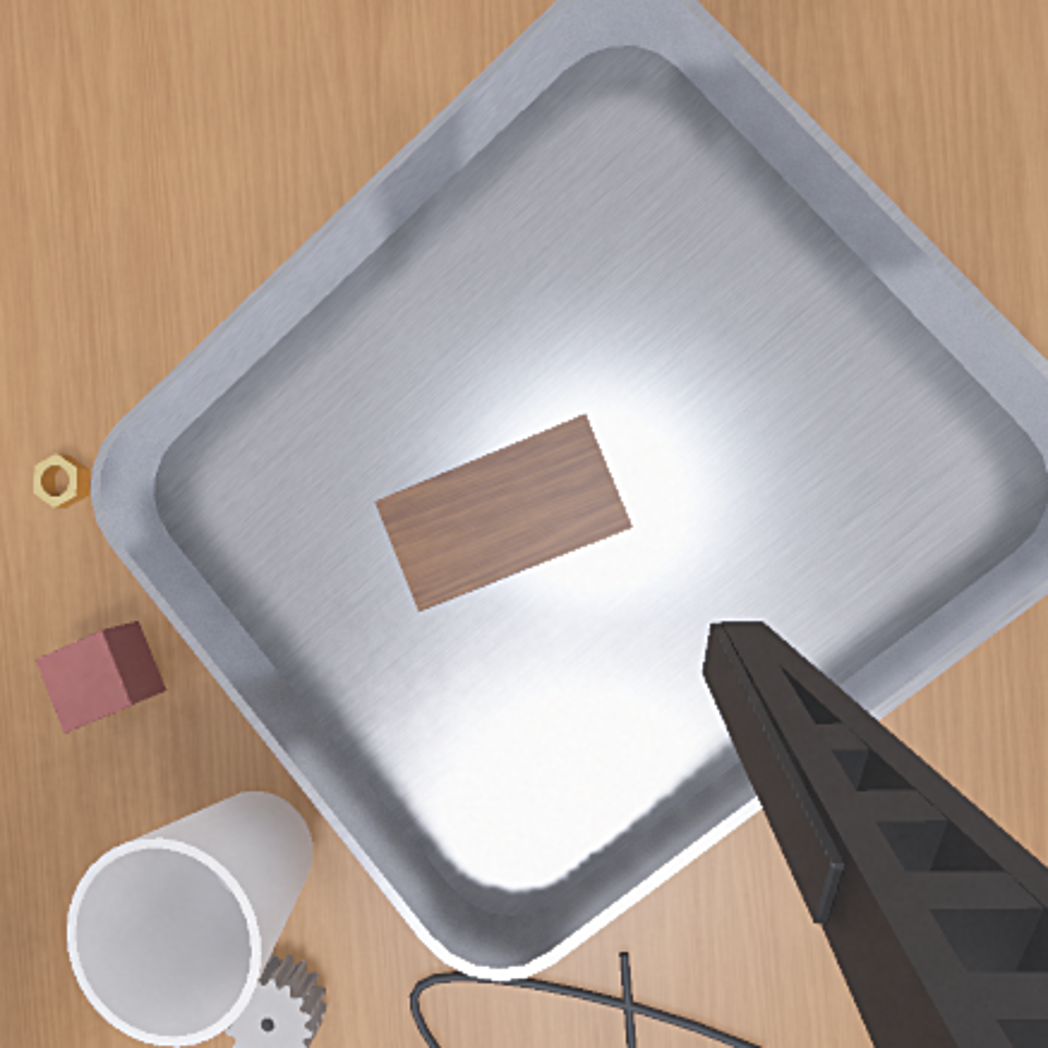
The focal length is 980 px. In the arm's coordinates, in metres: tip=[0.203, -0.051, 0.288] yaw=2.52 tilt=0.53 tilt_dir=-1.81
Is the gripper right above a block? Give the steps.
Block: pixel (504, 514)
Spot straight below the gripper: (511, 551)
Gap right in the image ≈ -0.002 m
Gap up in the image ≈ 0.012 m
Image right, in the arm's axes = (cos(yaw), sin(yaw)) = (cos(2.52), sin(2.52)) = (-0.813, 0.582)
Image up, in the arm's axes = (-sin(yaw), cos(yaw)) = (-0.582, -0.813)
Move = gap right × image right + gap up × image up = -0.002 × (-0.813, 0.582) + 0.012 × (-0.582, -0.813) = (-0.005, -0.011) m
New position = tip + move = (0.203, -0.051) + (-0.005, -0.011) = (0.198, -0.062) m
Length of the move = √((-0.005)² + (-0.011)²) = 0.012 m
Lined up (within 0.02 m)? 0.012 < 0.02, so yes
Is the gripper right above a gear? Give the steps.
Gear: pixel (279, 1015)
Spot straight below the gripper: (511, 551)
Gap right in the image ≈ -0.091 m
Gap up in the image ≈ -0.177 m
Image right, in the arm's axes = (cos(yaw), sin(yaw)) = (cos(2.52), sin(2.52)) = (-0.813, 0.582)
Image up, in the arm's axes = (-sin(yaw), cos(yaw)) = (-0.582, -0.813)
Move = gap right × image right + gap up × image up = -0.091 × (-0.813, 0.582) + (-0.177) × (-0.582, -0.813) = (0.177, 0.091) m
New position = tip + move = (0.203, -0.051) + (0.177, 0.091) = (0.380, 0.040) m
Length of the move = √(0.177² + 0.091²) = 0.199 m
Lined up (within 0.02 m)? 0.199 ≥ 0.02, so no
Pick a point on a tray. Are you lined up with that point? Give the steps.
Tray: pixel (720, 416)
Spot straight below the gripper: (511, 551)
Gap right in the image ≈ 0.074 m
Gap up in the image ≈ 0.047 m
Image right, in the arm's axes = (cos(yaw), sin(yaw)) = (cos(2.52), sin(2.52)) = (-0.813, 0.582)
Image up, in the arm's axes = (-sin(yaw), cos(yaw)) = (-0.582, -0.813)
Move = gap right × image right + gap up × image up = 0.074 × (-0.813, 0.582) + 0.047 × (-0.582, -0.813) = (-0.088, 0.005) m
New position = tip + move = (0.203, -0.051) + (-0.088, 0.005) = (0.115, -0.046) m
Length of the move = √((-0.088)² + 0.005²) = 0.088 m
Lined up (within 0.02 m)? 0.088 ≥ 0.02, so no
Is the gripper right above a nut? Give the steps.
Nut: pixel (49, 473)
Spot straight below the gripper: (511, 551)
Gap right in the image ≈ -0.193 m
Gap up in the image ≈ 0.032 m
Image right, in the arm's axes = (cos(yaw), sin(yaw)) = (cos(2.52), sin(2.52)) = (-0.813, 0.582)
Image up, in the arm's axes = (-sin(yaw), cos(yaw)) = (-0.582, -0.813)
Move = gap right × image right + gap up × image up = -0.193 × (-0.813, 0.582) + 0.032 × (-0.582, -0.813) = (0.138, -0.138) m
New position = tip + move = (0.203, -0.051) + (0.138, -0.138) = (0.341, -0.189) m
Length of the move = √(0.138² + (-0.138)²) = 0.195 m
Lined up (within 0.02 m)? 0.195 ≥ 0.02, so no
